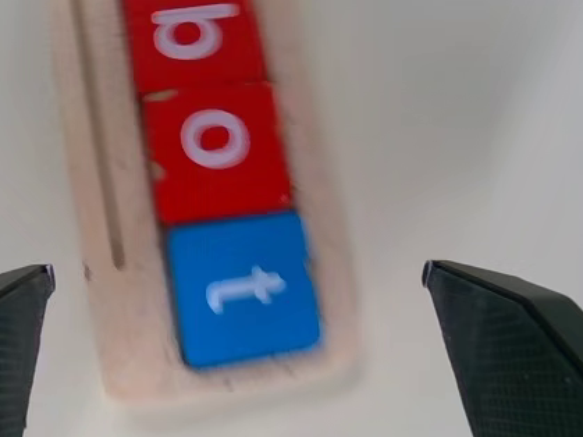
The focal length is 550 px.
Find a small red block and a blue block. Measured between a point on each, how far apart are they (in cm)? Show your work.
Small red block: pixel (214, 145), depth ≈ 12.9 cm
Blue block: pixel (242, 285), depth ≈ 12.5 cm
Difference in the image plane ≈ 3.3 cm
Depth difference = 12.9 − 12.5 = 0.4 cm
Distance = √(difference in the image plane² + depth difference²) = √(3.3² + 0.4²) = 3.3 cm
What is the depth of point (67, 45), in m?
0.14
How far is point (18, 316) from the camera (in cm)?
8.6
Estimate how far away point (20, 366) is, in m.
0.09
